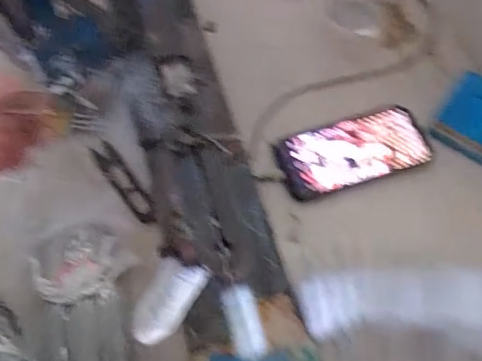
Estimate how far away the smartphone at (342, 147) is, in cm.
47.5
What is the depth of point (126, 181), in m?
0.460
